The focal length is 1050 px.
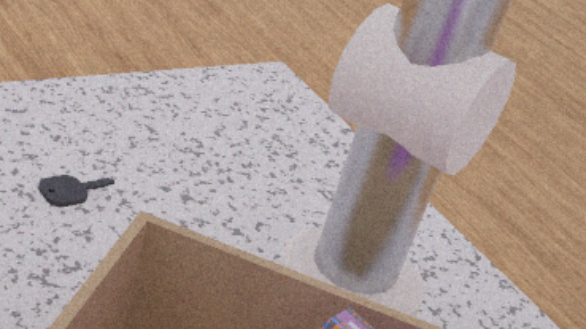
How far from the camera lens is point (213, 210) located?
0.660 meters

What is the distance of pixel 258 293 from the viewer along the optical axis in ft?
1.668

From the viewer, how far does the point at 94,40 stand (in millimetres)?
2586

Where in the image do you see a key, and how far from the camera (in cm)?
(69, 189), 63.3 cm

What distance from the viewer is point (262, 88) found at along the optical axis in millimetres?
813
